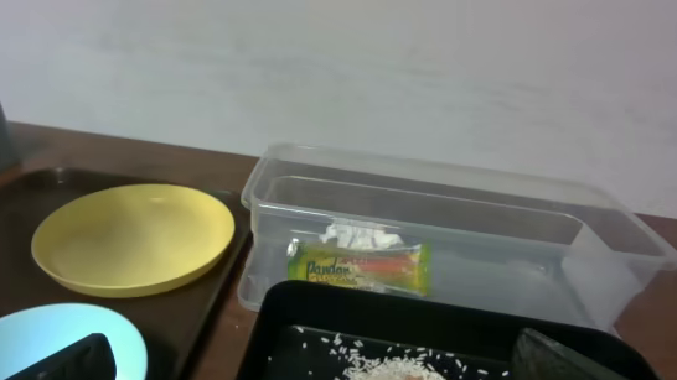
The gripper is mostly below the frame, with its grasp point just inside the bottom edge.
From the viewpoint of this photo, the black tray at (399, 323) is 30.6 cm away.
Relative to my fingers, the black tray at (399, 323) is on my right.
The gap from the gripper tips to the blue bowl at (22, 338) is around 23.8 cm.
